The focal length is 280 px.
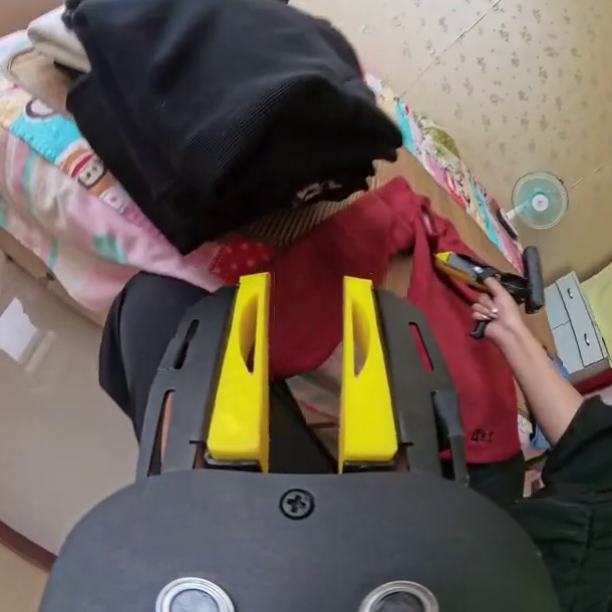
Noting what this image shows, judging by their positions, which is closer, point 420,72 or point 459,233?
point 459,233

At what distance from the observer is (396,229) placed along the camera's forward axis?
1.911ft

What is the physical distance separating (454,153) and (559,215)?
949 millimetres

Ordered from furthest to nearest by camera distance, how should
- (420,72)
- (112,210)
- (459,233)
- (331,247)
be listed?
(420,72)
(459,233)
(331,247)
(112,210)

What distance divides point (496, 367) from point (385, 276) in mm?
475

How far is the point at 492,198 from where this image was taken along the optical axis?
1991 millimetres

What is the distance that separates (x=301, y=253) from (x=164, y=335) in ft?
0.726

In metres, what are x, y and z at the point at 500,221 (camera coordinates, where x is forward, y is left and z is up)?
(1.780, -1.475, 0.620)

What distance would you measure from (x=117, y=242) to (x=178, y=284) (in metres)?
0.102

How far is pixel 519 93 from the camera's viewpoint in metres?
1.292

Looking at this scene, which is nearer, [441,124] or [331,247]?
[331,247]

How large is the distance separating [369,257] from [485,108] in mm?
2040

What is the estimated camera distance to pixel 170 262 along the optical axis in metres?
0.333

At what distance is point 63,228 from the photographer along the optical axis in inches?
10.57

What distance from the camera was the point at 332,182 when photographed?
0.354 meters

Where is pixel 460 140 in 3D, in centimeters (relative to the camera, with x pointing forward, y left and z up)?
(173.6, -118.3, 124.2)

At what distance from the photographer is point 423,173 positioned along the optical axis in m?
1.113

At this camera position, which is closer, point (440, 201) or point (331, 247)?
point (331, 247)

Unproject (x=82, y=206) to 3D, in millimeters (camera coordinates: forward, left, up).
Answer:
(267, 274, 116)

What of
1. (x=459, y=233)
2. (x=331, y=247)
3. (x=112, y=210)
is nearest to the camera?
(x=112, y=210)

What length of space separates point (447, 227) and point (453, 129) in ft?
4.581

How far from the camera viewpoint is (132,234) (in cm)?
31.2

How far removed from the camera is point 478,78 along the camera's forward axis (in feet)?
4.381
